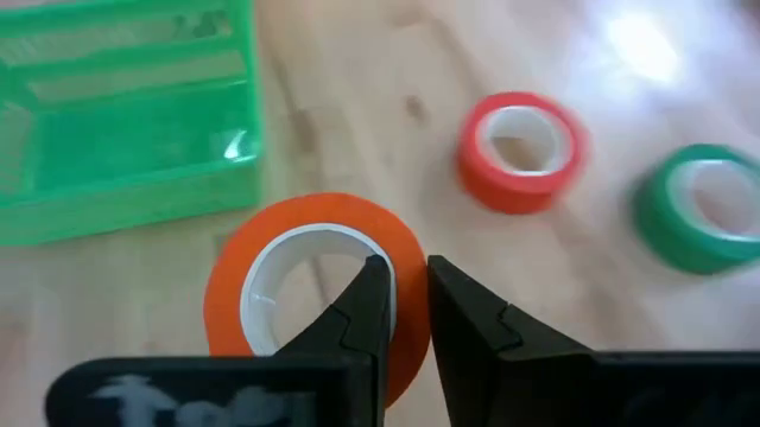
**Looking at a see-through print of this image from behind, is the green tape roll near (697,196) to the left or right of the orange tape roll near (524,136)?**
left

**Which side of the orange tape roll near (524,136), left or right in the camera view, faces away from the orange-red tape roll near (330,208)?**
right

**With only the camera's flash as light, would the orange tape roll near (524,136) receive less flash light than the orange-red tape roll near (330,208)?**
yes

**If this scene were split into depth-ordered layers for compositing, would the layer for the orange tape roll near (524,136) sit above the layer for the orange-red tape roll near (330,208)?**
no

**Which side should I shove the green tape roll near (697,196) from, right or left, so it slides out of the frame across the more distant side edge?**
right

